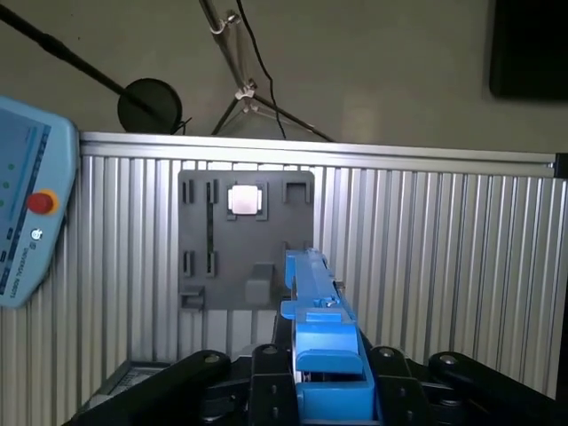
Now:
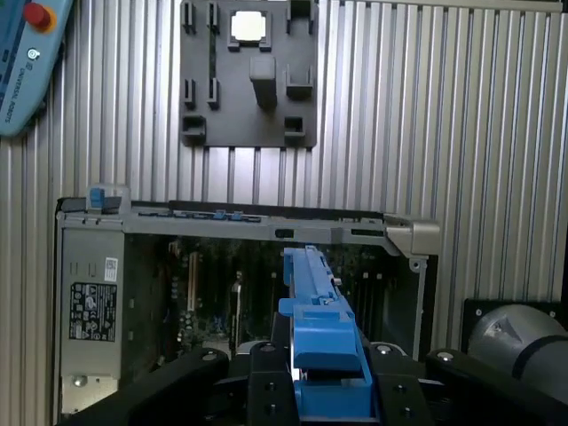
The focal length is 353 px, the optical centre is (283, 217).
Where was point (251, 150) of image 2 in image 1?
[249, 312]
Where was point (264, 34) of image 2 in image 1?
[260, 207]
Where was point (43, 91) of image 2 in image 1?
[46, 266]
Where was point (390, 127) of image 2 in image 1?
[384, 288]
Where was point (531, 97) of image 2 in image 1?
[522, 258]
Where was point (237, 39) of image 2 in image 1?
[234, 212]
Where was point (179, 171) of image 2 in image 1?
[179, 334]
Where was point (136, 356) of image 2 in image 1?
out of view
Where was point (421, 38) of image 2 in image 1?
[415, 199]
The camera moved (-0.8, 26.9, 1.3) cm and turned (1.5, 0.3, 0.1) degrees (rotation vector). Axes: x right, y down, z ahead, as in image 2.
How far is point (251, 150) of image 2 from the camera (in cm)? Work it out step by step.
Match in image 1: (249, 312)
Lens distortion: small
Corrected for the turn = (249, 312) rotated by (-1.5, -0.3, -0.1) degrees = (247, 322)
Parallax in y = 322 - 150 = 172 px
Pixels from centre = 322 - 217 = 105 px
Depth = (focal length · move down - pixels from centre · move ahead) / parallax = (353 · 26.9 - 105 · 1.3) / 172 = (9495.7 - 136.5) / 172 = 9359.2 / 172 = 54.4 cm
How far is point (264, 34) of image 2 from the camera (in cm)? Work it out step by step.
Match in image 1: (260, 207)
Lens distortion: small
Corrected for the turn = (260, 207) rotated by (-1.5, -0.3, -0.1) degrees = (258, 216)
Parallax in y = 216 - 34 = 182 px
Pixels from centre = 216 - 217 = -1 px
Depth = (focal length · move down - pixels from centre · move ahead) / parallax = (353 · 26.9 - (-1) · 1.3) / 182 = (9495.7 - (-1.3)) / 182 = 9497 / 182 = 52.2 cm
